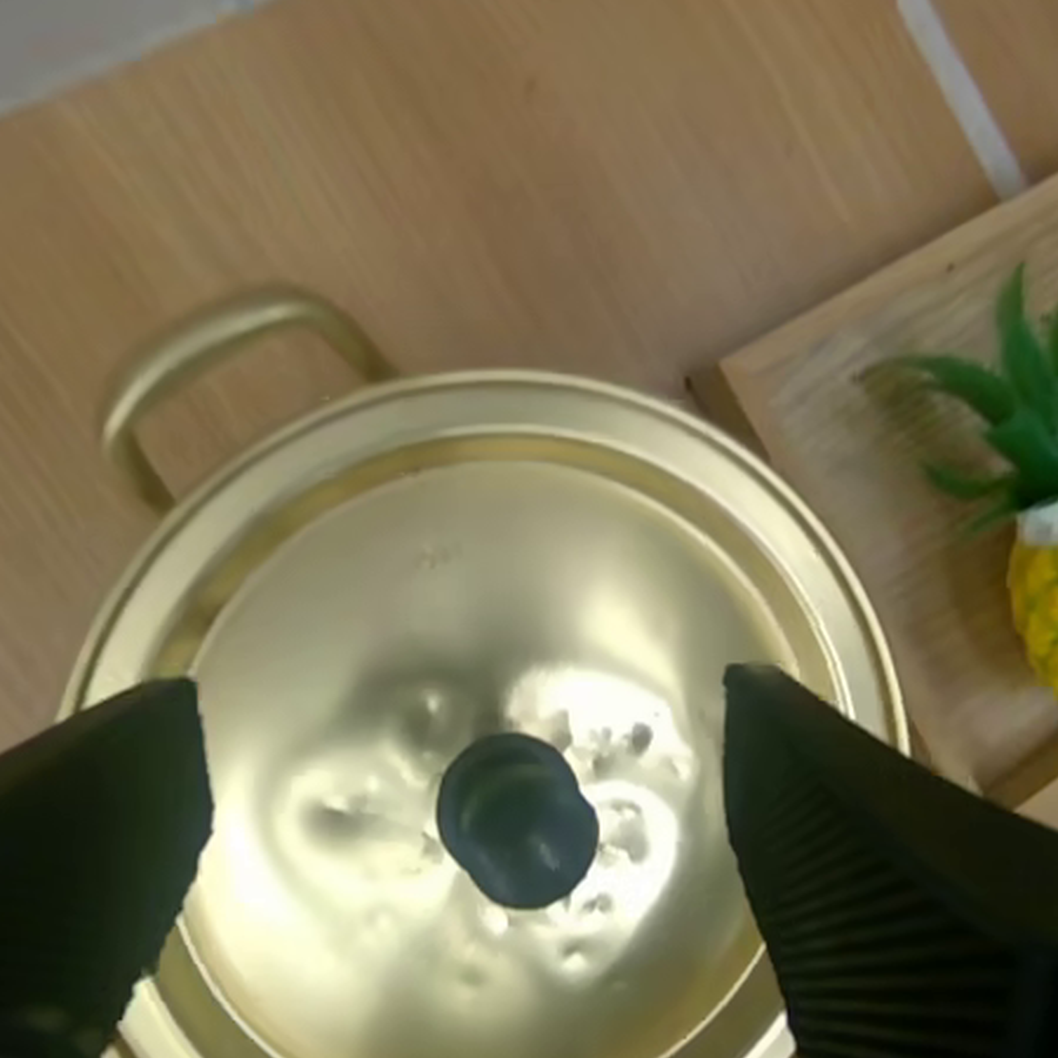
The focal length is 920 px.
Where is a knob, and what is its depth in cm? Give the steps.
Location: (520, 821)
Opposite edges: (461, 751), (576, 887)
Apparent size = √((576 − 461)² + (887 − 751)²) = 178 px
True size ≈ 3.1 cm
Distance from the camera = focal length × true size / apparent size = 920 × 3.1 / 178 = 16.0 cm
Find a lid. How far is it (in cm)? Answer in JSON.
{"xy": [487, 680], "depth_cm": 17.8}
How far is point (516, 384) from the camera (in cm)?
17.8
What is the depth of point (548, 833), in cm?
15.2
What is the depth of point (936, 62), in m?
0.291
